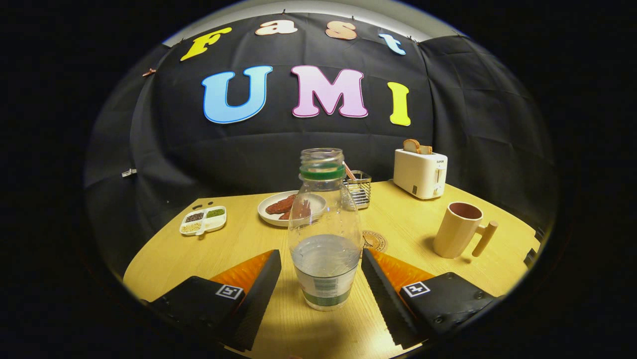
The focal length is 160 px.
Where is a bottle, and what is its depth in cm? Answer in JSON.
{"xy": [324, 225], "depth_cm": 10.4}
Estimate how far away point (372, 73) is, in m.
0.617
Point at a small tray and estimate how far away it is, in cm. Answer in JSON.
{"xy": [204, 225], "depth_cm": 34.1}
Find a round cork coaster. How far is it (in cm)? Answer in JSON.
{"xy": [374, 242], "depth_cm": 28.6}
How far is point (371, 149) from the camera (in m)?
0.715
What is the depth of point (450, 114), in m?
0.741
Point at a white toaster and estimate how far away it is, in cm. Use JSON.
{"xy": [419, 168], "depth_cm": 45.4}
